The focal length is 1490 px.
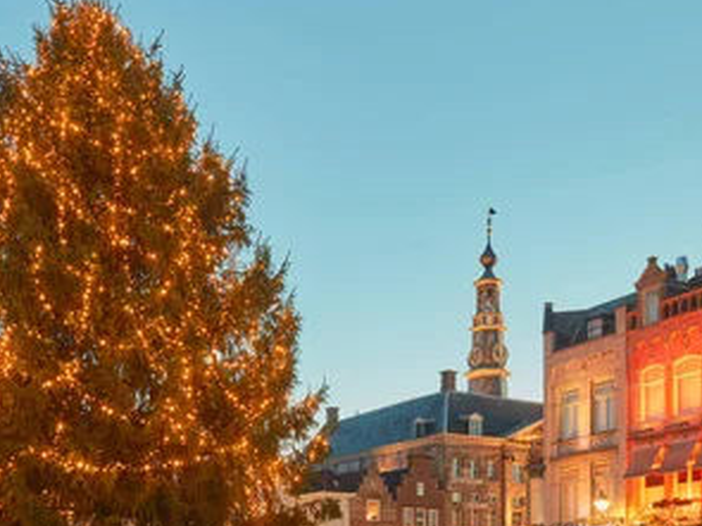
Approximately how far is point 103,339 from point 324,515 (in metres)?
5.18

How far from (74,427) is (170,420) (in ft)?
5.45

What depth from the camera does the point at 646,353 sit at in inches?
2246

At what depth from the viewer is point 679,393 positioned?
55.3 meters

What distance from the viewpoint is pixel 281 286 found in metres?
27.0

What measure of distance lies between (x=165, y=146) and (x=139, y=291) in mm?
2758

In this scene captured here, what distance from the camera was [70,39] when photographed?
27.1m

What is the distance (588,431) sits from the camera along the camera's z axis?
2364 inches

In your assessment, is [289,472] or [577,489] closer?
[289,472]

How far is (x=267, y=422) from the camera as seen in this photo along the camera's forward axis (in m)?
25.9

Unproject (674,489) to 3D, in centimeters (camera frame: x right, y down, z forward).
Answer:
(1166, 817, 5502)

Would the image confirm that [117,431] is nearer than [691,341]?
Yes

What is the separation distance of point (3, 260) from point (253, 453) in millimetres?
5382

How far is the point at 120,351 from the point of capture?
24582 millimetres

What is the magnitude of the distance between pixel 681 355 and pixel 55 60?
3383cm

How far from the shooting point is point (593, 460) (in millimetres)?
59743

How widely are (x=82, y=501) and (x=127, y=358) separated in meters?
2.47

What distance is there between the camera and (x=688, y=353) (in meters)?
54.7

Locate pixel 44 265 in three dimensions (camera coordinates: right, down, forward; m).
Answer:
(-5.16, 0.04, 24.75)

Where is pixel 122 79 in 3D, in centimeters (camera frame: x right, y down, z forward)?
(-413, -332, 2671)

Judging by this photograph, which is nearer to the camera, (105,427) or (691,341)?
(105,427)
